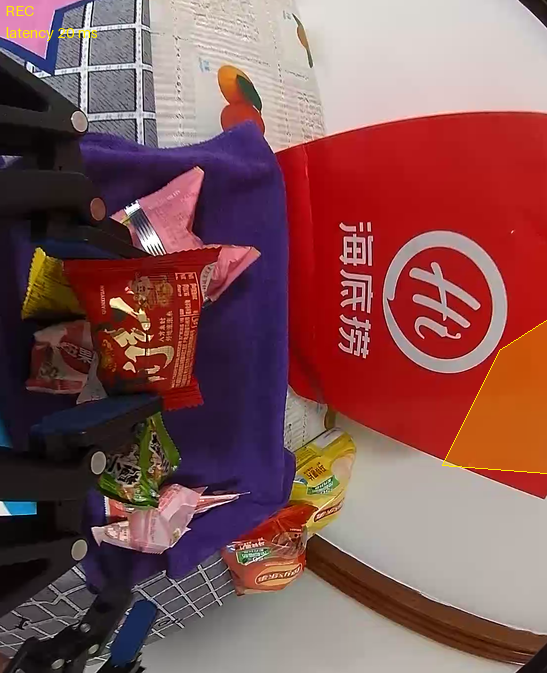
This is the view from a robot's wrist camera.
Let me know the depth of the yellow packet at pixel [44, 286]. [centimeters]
11.4 cm
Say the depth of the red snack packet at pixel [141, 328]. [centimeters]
9.6 cm
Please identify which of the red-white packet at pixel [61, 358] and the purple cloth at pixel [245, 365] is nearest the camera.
the red-white packet
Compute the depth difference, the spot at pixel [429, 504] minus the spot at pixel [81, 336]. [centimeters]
20.3 cm
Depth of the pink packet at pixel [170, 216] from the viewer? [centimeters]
14.7 cm
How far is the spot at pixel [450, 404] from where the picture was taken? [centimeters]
17.1 cm
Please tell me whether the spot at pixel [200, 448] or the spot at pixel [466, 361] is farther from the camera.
the spot at pixel [200, 448]
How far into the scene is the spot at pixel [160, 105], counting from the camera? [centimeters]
16.0 cm
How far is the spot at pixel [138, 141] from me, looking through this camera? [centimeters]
15.8 cm
